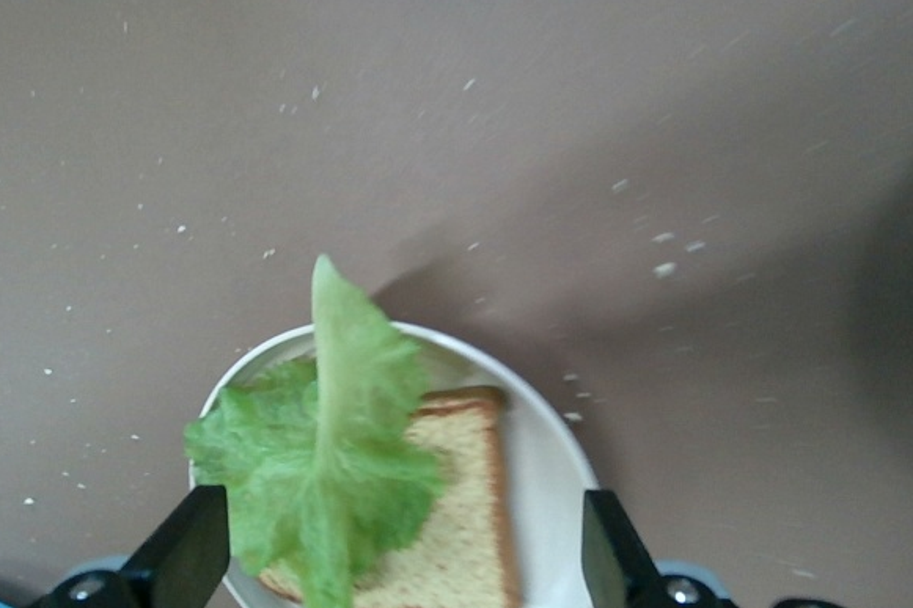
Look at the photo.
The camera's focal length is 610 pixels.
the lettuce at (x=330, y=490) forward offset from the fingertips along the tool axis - 90 mm
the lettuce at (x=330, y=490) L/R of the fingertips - left
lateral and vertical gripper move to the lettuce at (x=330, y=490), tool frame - left by 40 mm, then down by 40 mm
